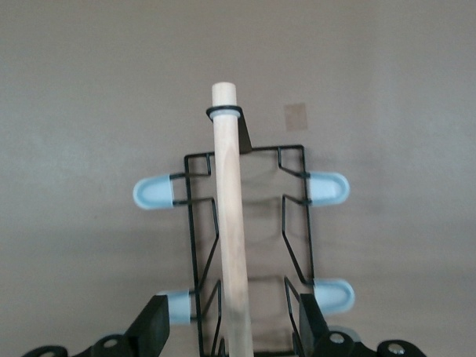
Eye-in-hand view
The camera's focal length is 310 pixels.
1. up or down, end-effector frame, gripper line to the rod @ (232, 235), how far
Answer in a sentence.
In gripper coordinates, the vertical delta from the gripper's pointing axis to the rod @ (232, 235) is 0.040 m up.
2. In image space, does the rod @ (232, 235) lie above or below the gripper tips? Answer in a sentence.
In the 2D image, the rod @ (232, 235) is above the gripper tips.
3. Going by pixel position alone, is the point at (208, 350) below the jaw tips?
Yes.
